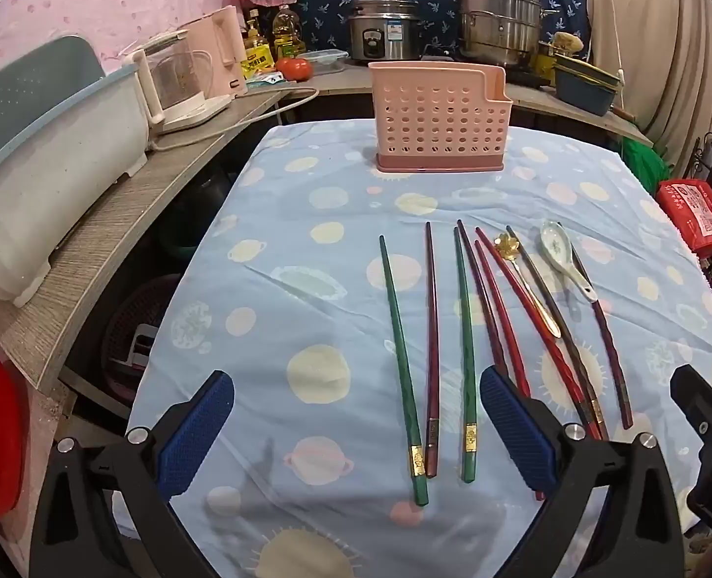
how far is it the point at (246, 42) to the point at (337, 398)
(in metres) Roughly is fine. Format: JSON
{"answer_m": 1.04}

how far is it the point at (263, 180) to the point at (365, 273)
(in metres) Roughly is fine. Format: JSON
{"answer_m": 0.24}

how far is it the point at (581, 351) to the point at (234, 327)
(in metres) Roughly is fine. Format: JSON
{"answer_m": 0.30}

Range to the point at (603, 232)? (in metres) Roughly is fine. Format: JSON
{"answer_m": 0.28}

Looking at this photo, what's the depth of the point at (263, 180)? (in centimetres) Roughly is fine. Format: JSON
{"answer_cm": 40}

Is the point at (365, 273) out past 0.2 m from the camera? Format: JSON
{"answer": true}

